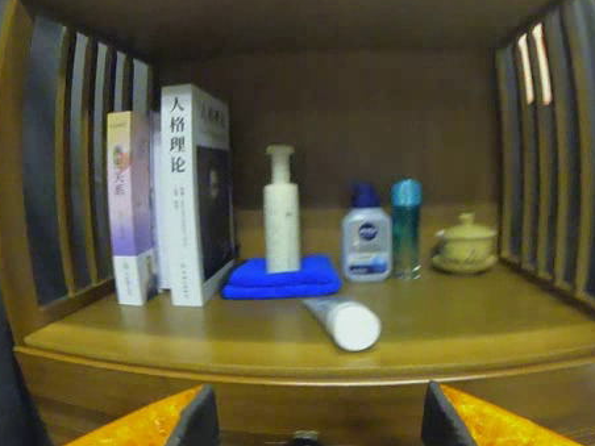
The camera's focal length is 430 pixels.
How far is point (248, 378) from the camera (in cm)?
29.1
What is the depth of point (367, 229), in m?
0.53
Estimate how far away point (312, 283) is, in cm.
48.1
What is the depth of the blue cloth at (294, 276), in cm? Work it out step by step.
Physical size ≈ 12.4 cm
Edge pixels: (227, 282), (336, 273)
Size in the image = √((336 - 227)² + (282 - 273)²) = 109 px
Distance = focal length · physical size / size in the image = 430 · 12.4 / 109 = 48.9 cm
